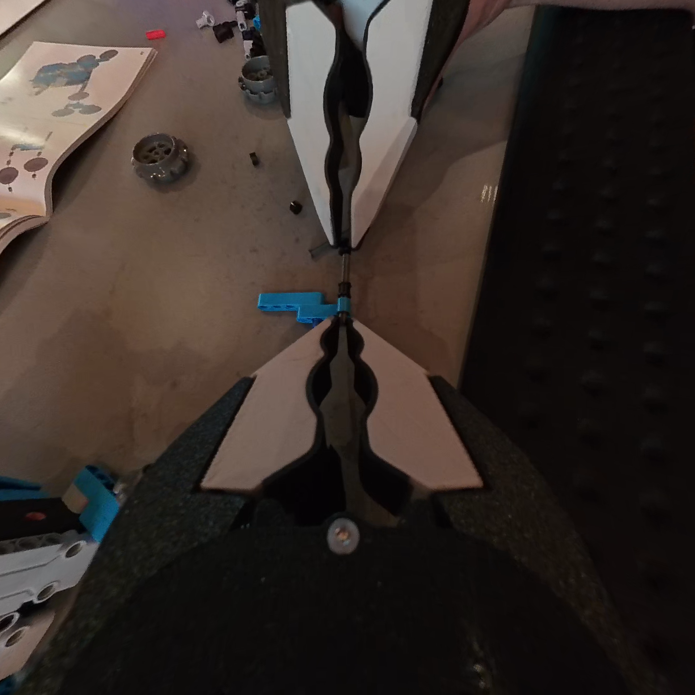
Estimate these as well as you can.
[request] For this image, is the camera closer to the spot at pixel (441, 422) or not, when compared with the spot at pixel (0, 56)?
[reply] yes
[request] Tell me how far into the scene the spot at pixel (111, 209) sits, measured from the camera. In mm, please. Digits only.
[reply] 207
[request] So how far away from us is the spot at pixel (510, 497) in this picture in mm? Digits only.
[reply] 62
[request] i need the depth for the spot at pixel (173, 153)
In mm, please. Digits only.
[reply] 201
[request] What distance separates the spot at pixel (19, 108) from the camera in mm? Digits only.
[reply] 237
